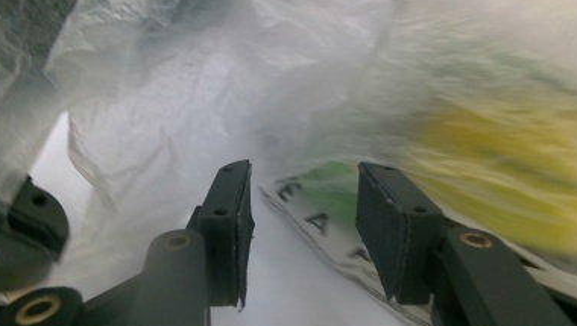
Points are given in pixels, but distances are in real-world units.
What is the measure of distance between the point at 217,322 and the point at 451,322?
11.9 centimetres

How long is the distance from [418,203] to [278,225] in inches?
4.34

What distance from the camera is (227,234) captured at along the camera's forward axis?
0.237 feet

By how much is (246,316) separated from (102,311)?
0.357 ft

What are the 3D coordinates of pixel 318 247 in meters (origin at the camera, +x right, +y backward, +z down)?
(0.014, -0.163, 0.042)

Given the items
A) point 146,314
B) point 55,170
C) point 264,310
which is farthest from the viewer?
point 55,170

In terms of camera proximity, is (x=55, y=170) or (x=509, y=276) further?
(x=55, y=170)

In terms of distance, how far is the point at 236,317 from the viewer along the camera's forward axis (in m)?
0.15

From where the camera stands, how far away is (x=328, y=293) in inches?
5.99

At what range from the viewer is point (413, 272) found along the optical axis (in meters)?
0.07

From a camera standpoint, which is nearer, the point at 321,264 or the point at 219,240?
the point at 219,240

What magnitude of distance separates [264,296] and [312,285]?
0.02m

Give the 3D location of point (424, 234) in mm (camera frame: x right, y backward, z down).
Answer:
(29, -72, 15)

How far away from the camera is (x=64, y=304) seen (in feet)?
0.17

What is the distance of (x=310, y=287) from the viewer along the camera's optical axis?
0.15m

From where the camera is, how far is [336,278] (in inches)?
6.12

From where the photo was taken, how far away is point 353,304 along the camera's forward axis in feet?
0.48

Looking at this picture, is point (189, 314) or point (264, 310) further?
point (264, 310)

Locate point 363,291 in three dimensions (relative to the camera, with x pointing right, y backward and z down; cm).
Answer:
(3.4, -15.0, 5.9)

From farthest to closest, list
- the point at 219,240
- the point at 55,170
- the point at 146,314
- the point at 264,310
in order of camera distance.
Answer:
the point at 55,170
the point at 264,310
the point at 219,240
the point at 146,314

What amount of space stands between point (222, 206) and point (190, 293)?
0.082 feet

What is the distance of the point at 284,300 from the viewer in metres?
0.15

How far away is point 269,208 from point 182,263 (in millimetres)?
122
